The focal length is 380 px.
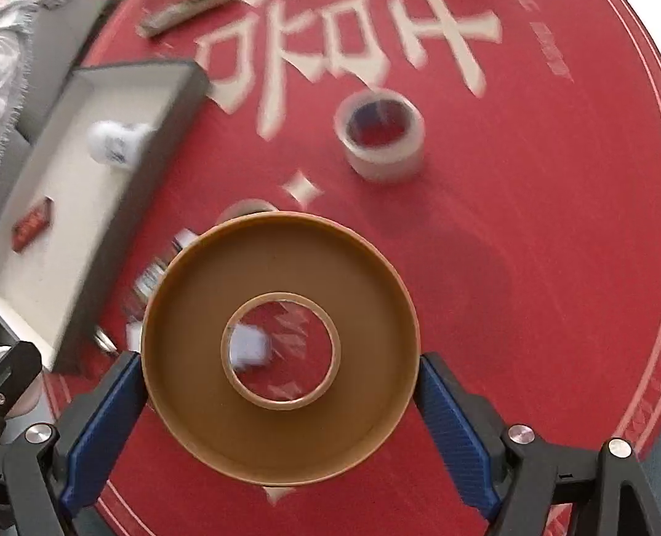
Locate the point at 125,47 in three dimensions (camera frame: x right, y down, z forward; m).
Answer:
(-0.254, -0.284, 0.373)

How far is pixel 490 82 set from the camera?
0.25m

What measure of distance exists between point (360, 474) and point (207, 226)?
0.651 ft

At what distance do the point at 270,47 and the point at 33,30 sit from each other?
41.84 inches

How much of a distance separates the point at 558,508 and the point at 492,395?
92 mm

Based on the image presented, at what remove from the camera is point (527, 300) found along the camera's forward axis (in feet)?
0.67

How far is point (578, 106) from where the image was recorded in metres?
0.23

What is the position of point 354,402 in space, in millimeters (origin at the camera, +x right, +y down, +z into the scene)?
(8, 41, 111)

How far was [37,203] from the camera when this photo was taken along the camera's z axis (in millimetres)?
308

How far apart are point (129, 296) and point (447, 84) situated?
0.29 m

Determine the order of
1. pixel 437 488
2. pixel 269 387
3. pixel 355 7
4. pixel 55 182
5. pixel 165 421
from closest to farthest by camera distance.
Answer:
pixel 165 421 → pixel 437 488 → pixel 269 387 → pixel 355 7 → pixel 55 182

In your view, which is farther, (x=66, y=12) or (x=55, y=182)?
(x=66, y=12)

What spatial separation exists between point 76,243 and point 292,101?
0.760 feet

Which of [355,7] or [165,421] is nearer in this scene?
[165,421]

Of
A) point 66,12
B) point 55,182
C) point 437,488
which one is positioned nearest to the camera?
point 437,488

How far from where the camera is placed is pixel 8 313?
0.28 metres

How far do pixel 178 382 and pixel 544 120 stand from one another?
0.907 feet

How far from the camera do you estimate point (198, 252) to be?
104mm

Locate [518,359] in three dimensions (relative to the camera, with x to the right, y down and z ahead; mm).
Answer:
(110, 53, 197)

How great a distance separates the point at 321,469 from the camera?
101 millimetres

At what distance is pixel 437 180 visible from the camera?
9.30 inches

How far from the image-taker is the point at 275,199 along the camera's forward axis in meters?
0.26

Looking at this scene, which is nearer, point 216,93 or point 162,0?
point 216,93
